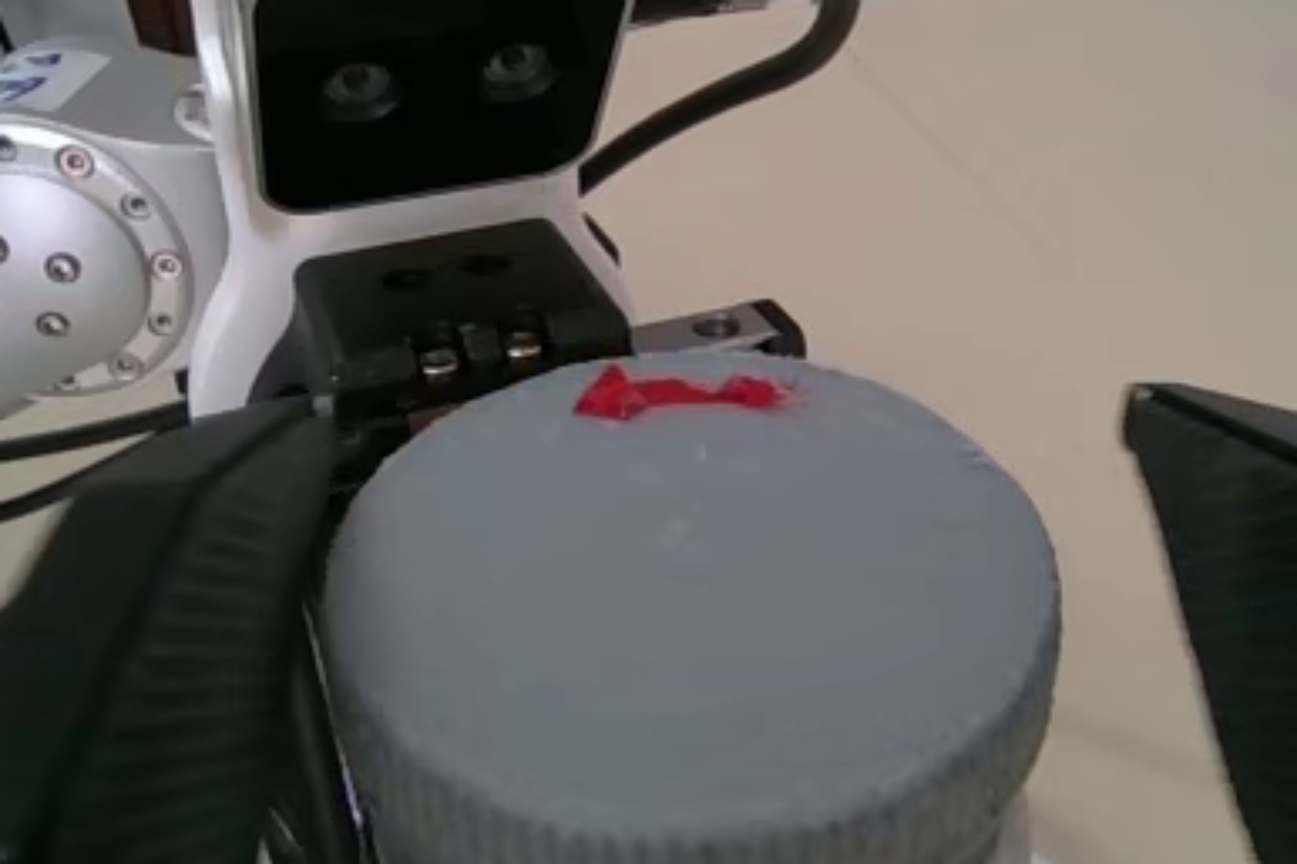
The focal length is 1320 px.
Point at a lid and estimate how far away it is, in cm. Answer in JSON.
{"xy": [693, 670], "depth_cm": 7.8}
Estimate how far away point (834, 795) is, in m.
0.071
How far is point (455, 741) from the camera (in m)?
0.075
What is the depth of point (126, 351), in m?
0.247
